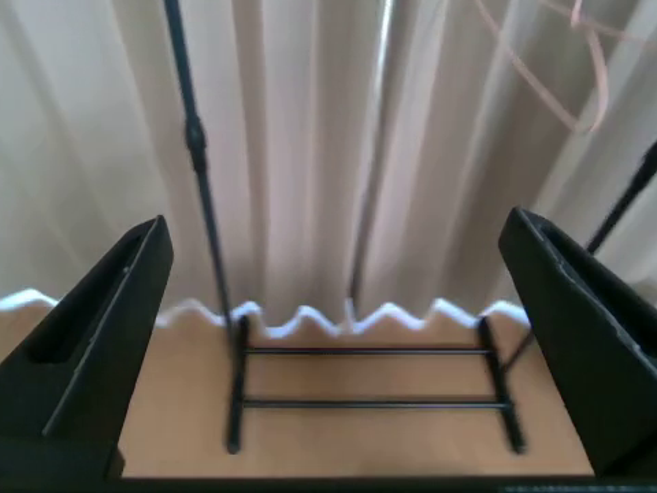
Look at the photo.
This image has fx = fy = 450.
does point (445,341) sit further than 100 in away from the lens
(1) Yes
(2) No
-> 2
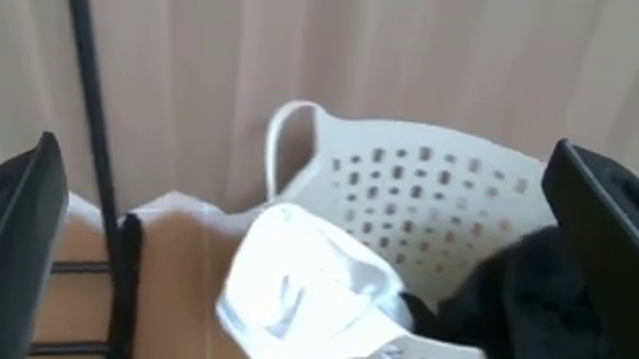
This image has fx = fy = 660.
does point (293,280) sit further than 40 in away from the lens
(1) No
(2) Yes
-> 1
